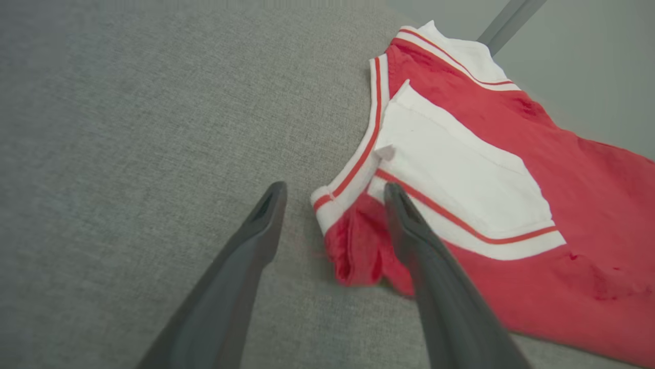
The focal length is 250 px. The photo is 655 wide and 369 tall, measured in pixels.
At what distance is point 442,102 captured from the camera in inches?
8.08

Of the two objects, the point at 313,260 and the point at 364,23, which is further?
the point at 364,23

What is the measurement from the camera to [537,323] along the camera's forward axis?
0.439 ft

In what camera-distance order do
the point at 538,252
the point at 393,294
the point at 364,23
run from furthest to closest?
the point at 364,23
the point at 538,252
the point at 393,294

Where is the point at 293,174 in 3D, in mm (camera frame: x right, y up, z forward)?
(-18, 0, 132)

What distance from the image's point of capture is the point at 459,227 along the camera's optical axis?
0.142 meters

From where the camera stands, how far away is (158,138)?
11.7cm

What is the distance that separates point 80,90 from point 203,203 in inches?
3.30

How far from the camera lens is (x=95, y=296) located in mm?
85

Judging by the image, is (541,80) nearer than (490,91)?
No

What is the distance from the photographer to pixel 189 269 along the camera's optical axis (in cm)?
9.9

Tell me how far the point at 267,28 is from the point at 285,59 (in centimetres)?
3.6

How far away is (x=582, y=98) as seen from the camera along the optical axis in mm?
683

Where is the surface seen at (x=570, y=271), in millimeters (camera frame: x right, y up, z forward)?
(154, -62, 152)

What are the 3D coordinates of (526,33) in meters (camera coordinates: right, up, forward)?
(0.481, 0.345, 0.590)

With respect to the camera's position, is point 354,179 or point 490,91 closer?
point 354,179

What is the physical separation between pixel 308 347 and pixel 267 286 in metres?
0.030

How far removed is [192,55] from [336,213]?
128 mm

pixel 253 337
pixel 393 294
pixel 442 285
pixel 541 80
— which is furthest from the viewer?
pixel 541 80

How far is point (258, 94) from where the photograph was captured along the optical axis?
15.0 cm

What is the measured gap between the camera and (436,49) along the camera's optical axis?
0.244 metres

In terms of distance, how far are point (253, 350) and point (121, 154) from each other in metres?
0.101
